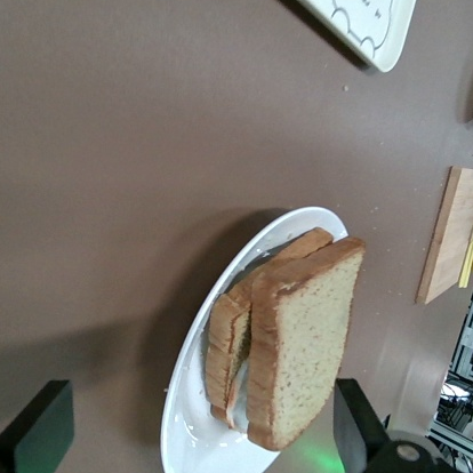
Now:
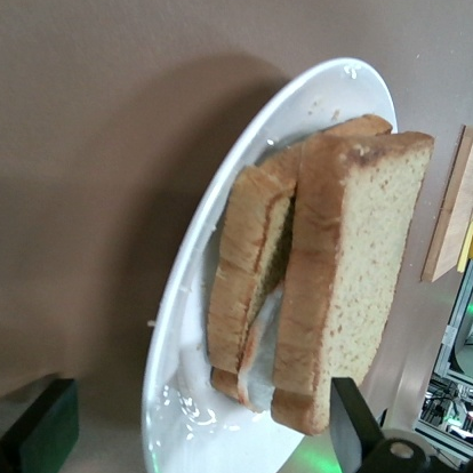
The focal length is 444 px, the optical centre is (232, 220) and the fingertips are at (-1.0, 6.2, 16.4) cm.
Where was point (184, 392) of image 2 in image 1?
[189, 422]
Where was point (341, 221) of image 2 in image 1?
[277, 328]
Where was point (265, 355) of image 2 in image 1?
[243, 399]
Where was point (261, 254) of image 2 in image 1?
[232, 344]
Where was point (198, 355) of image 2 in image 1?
[200, 397]
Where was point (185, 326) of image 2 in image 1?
[190, 382]
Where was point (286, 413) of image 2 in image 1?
[255, 437]
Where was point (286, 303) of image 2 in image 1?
[250, 371]
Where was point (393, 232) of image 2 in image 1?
[333, 313]
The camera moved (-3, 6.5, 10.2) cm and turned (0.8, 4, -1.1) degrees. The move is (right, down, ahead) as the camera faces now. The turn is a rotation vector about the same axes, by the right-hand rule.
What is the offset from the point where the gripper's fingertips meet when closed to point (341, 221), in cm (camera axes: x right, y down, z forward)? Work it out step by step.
In image 1: (277, 328)
Lens distortion: small
Without the rotation = (277, 328) rotated by (-0.8, -4, 1.1) degrees = (244, 335)
Disparity in y = 335 − 221 = 114 px
Pixels from centre = 335 − 220 = 115 px
Depth = (focal length × move down − pixels from centre × move ahead) / disparity = (444 × 6.5 − 115 × 10.2) / 114 = (2886 − 1173) / 114 = 1713 / 114 = 15.0 cm
Right of the camera = (x − centre x) × depth / focal length = (341 − 232) × 15.0 / 444 = 3.7 cm
Down from the camera = (y − centre y) × depth / focal length = (221 − 220) × 15.0 / 444 = 0.0 cm
From the fingertips = (right, down, depth) − fingertips = (3.7, 0.0, 15.0) − (-1.0, 6.2, 16.4) = (4.7, -6.2, -1.4) cm
If I closed now, would that point be between the fingertips? no
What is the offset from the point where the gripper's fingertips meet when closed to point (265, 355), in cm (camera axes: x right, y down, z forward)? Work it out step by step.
In image 1: (243, 399)
Lens distortion: small
Without the rotation = (243, 399) rotated by (-0.8, -4, 1.1) degrees = (208, 406)
Disparity in x = 208 − 265 = -57 px
Pixels from centre = 208 − 232 = -24 px
Depth = (focal length × move right − pixels from centre × move ahead) / disparity = (444 × (-3) − (-24) × 10.2) / (-57) = (-1332 − (-244.8)) / (-57) = -1087.2 / (-57) = 19.1 cm
Right of the camera = (x − centre x) × depth / focal length = (265 − 232) × 19.1 / 444 = 1.4 cm
Down from the camera = (y − centre y) × depth / focal length = (355 − 220) × 19.1 / 444 = 5.8 cm
From the fingertips = (right, down, depth) − fingertips = (1.4, 5.8, 19.1) − (-1.0, 6.2, 16.4) = (2.4, -0.4, 2.7) cm
If I closed now, would that point be between the fingertips? no
